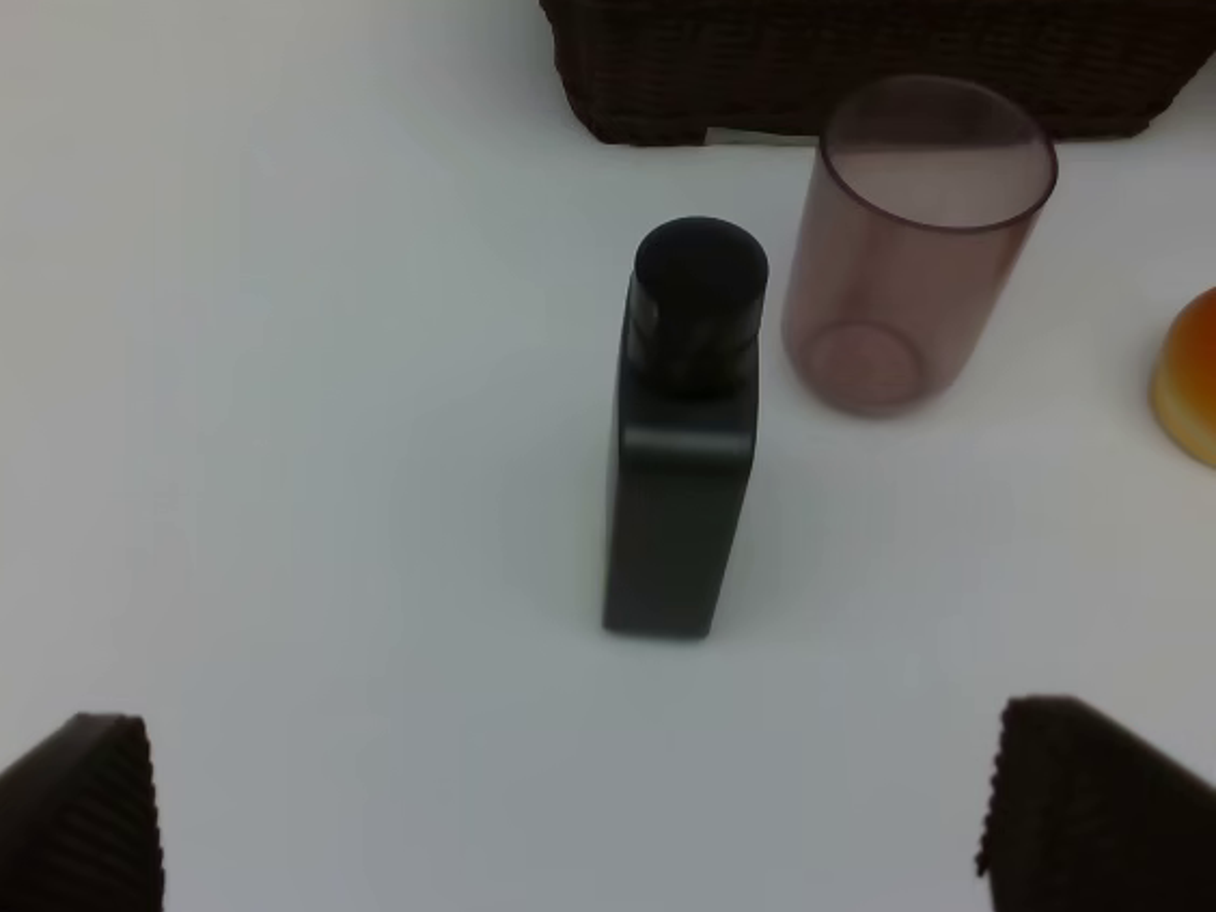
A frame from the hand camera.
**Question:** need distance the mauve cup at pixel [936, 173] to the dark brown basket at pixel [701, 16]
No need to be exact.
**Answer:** It's about 0.10 m.

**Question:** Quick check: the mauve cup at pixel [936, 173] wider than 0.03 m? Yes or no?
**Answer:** yes

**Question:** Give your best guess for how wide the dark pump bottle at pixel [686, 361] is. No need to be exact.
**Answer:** Around 0.03 m across.

